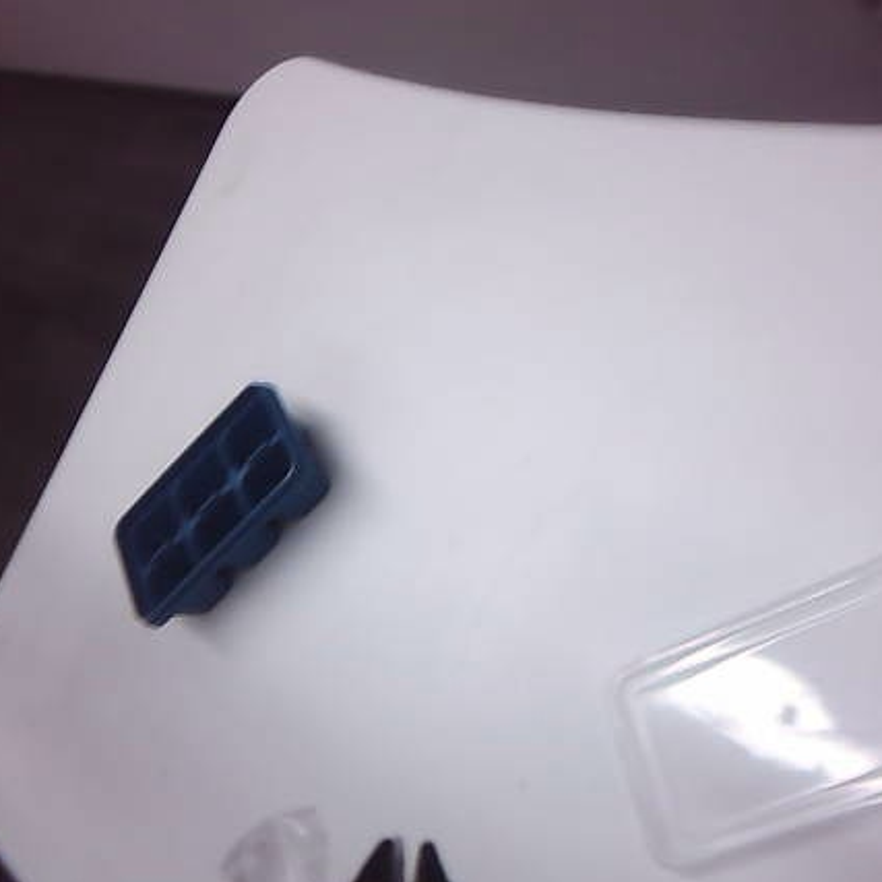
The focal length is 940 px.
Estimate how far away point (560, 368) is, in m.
0.387
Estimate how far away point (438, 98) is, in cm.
48.4
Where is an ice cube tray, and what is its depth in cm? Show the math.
Location: (222, 505)
Edge pixels: (130, 598), (302, 426)
Size in the image = √((302 − 130)² + (598 − 426)²) = 243 px
Physical size ≈ 11.8 cm
Distance = focal length × physical size ÷ size in the image = 940 × 11.8 ÷ 243 = 45.6 cm
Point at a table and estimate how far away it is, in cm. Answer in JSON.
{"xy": [647, 329], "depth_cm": 36.9}
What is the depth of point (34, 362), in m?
2.046
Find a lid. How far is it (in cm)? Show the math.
Location: (816, 703)
Edge pixels: (771, 607), (844, 816)
Size in the image = √((844 − 771)² + (816 − 607)²) = 221 px
Physical size ≈ 6.6 cm
Distance = focal length × physical size ÷ size in the image = 940 × 6.6 ÷ 221 = 28.1 cm
